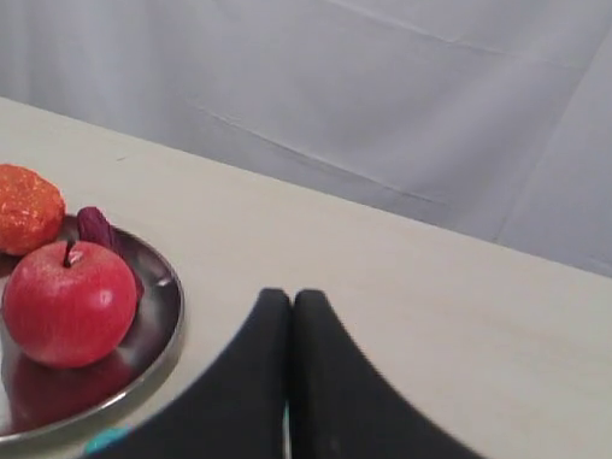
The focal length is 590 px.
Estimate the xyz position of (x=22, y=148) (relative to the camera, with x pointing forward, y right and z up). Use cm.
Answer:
(66.9, -32.7, 9.3)

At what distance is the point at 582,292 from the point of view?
631 millimetres

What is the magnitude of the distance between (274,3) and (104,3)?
0.322m

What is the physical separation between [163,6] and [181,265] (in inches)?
26.84

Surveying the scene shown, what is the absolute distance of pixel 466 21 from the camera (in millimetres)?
934

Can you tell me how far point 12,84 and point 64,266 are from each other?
95.5 cm

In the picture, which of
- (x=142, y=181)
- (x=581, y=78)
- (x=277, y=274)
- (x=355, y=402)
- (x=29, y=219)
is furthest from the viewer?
(x=581, y=78)

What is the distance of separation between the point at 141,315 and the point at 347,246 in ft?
0.793

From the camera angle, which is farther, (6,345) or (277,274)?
(277,274)

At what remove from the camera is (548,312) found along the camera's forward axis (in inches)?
22.96

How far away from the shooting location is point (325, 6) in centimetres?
97.7

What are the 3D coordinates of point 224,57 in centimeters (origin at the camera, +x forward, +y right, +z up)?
(105.5, -14.8, 31.3)

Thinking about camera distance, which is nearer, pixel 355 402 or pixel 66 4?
pixel 355 402

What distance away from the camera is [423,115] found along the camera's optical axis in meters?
1.016

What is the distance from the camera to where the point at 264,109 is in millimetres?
1081

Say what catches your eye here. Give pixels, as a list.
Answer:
- bone (105, 440)

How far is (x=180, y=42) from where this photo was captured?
41.70 inches

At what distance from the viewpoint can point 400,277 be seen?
0.585 meters
